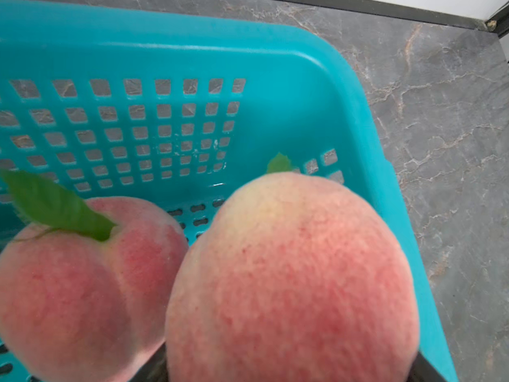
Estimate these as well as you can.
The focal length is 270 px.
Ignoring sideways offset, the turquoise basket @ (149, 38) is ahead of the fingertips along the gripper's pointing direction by 4.2 cm.
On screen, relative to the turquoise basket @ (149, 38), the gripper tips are lower.
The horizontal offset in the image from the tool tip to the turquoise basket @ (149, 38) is 4.5 cm to the left.
